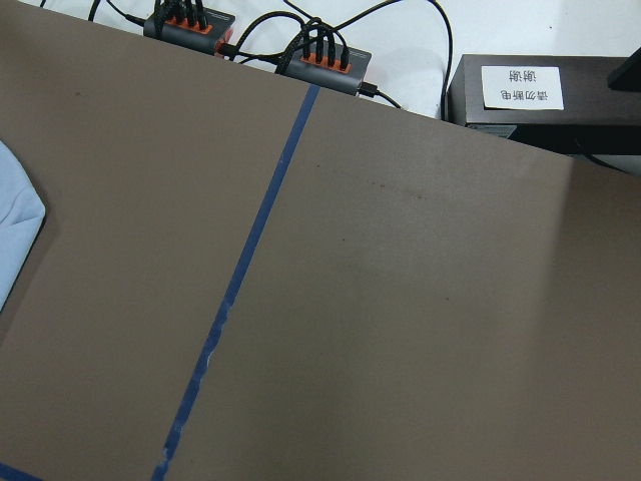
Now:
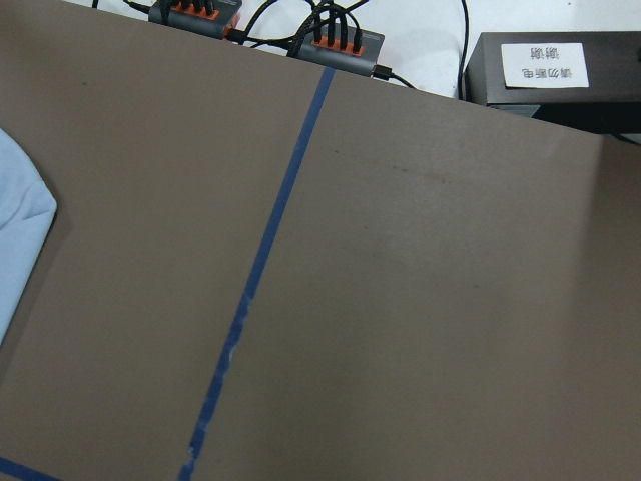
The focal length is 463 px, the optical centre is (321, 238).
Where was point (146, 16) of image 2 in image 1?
[141, 29]
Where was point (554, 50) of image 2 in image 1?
[532, 73]
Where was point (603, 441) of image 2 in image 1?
[565, 452]
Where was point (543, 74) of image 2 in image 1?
[520, 96]
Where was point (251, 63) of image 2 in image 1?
[240, 79]
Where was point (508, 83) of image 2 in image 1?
[487, 104]
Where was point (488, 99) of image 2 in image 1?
[467, 119]
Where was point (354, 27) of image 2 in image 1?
[341, 45]
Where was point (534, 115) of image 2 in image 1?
[510, 136]
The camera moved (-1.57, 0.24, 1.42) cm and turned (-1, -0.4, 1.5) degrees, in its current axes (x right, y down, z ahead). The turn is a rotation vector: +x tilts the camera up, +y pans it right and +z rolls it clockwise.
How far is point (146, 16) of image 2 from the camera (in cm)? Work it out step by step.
Match in image 1: (141, 29)
Lens distortion: small
Without the rotation = (141, 29) rotated by (1, 0.4, -1.5) degrees = (138, 25)
Shift in y = 25 - 16 = 9 px, too small to triangulate
Depth: about 54.9 cm
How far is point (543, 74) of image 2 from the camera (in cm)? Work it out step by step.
Match in image 1: (520, 96)
Lens distortion: small
Without the rotation = (520, 96) rotated by (1, 0.4, -1.5) degrees = (521, 81)
Shift in x = 521 - 543 = -22 px
Pixels from centre = 521 - 321 = 200 px
Depth = (focal length * move right - pixels from centre * move ahead) / shift = (463 * (-1.57) - 200 * 1.42) / (-22) = (-726.91 - 284) / (-22) = -1010.91 / (-22) = 46.0 cm
